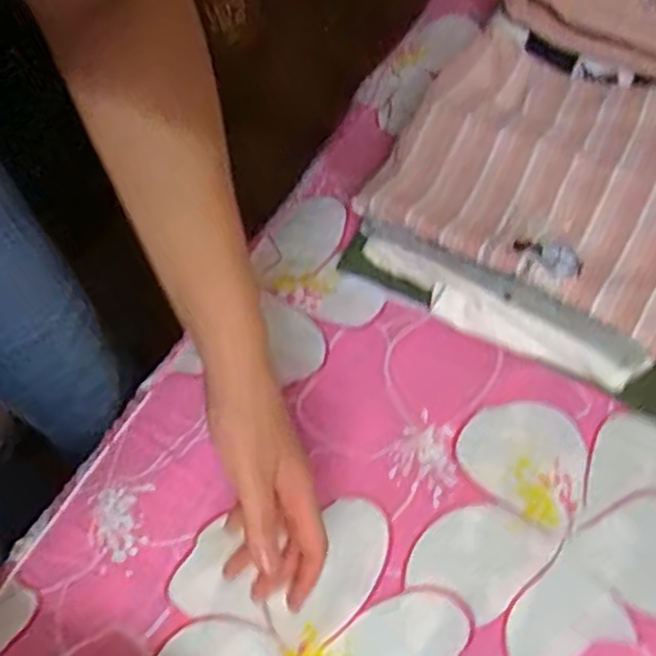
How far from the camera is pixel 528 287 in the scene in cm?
54.3

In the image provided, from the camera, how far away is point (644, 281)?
0.52 metres

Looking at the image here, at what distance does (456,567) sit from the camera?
1.652ft

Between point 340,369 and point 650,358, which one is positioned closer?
point 650,358

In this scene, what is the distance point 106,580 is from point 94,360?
0.23 metres

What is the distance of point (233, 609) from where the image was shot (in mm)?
505

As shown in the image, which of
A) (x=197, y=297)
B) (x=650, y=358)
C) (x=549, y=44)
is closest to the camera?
(x=197, y=297)

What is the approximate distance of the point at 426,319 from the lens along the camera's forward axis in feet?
1.98

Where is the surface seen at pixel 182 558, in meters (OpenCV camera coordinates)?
(-0.109, 0.176, 0.524)

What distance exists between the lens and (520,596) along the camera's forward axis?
0.49m

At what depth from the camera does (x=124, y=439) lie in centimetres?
59.2

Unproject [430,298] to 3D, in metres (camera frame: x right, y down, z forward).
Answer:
(0.089, -0.024, 0.603)

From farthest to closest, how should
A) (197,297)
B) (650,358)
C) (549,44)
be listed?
1. (549,44)
2. (650,358)
3. (197,297)

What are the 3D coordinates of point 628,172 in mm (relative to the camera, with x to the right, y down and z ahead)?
(246, -125, 572)

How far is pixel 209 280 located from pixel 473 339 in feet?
0.87

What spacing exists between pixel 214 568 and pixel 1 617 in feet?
0.53

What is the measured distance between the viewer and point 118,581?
20.49 inches

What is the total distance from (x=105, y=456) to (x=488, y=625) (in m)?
0.33

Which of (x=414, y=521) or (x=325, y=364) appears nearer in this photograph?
(x=414, y=521)

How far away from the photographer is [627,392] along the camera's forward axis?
54.3 centimetres

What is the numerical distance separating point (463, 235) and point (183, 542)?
32.3 cm

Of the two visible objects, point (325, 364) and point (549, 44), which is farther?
point (549, 44)

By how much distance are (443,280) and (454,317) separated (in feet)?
0.11
